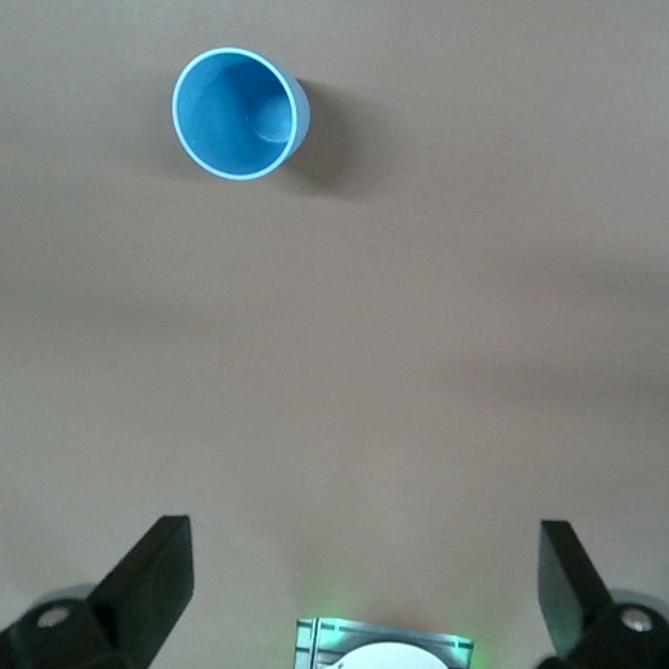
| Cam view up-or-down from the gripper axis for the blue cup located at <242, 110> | up |
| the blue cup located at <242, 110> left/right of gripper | left |
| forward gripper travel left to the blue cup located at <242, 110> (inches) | 12.4 |
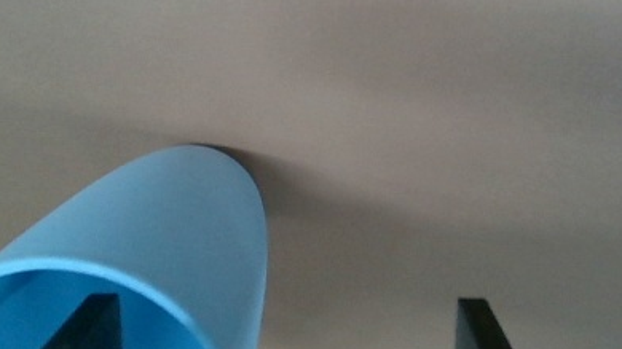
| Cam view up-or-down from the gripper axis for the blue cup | up |
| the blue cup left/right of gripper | left |
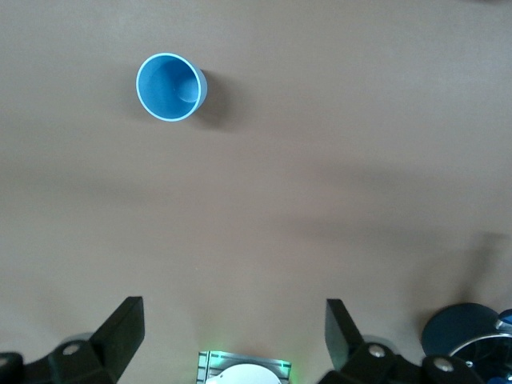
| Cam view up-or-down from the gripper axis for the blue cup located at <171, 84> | up |
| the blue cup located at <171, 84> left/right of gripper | left |
